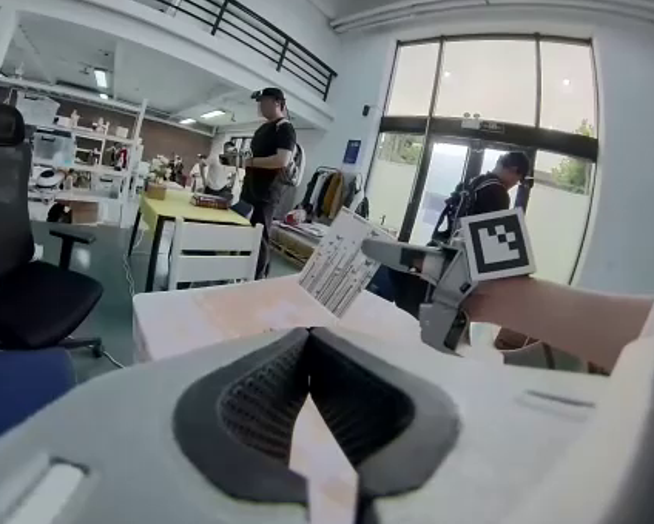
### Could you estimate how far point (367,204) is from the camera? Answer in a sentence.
From the viewpoint of this photo, point (367,204) is 379.8 cm away.

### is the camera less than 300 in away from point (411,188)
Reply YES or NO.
YES

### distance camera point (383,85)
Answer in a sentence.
Point (383,85) lies at roughly 356.1 cm from the camera.

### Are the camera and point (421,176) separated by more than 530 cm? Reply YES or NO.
NO

